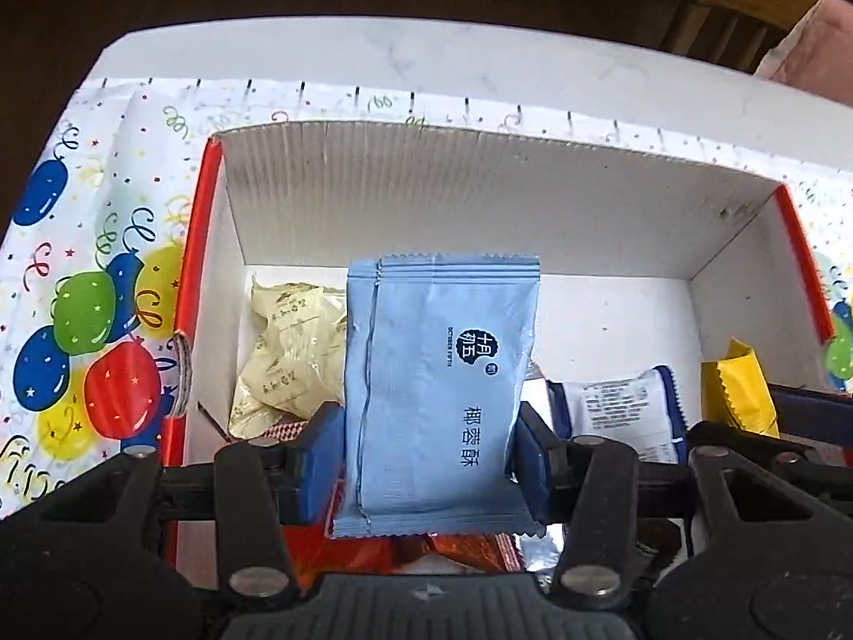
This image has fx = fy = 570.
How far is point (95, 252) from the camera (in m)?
0.292
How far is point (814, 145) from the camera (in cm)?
44.2
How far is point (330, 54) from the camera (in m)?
0.393
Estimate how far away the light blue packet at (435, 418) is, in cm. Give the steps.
True size ≈ 7.3 cm
Edge pixels: (435, 531), (436, 256)
Size in the image = √((436 - 435)² + (531 - 256)²) = 275 px
Distance from the camera = focal length × true size / size in the image = 570 × 7.3 / 275 = 15.1 cm
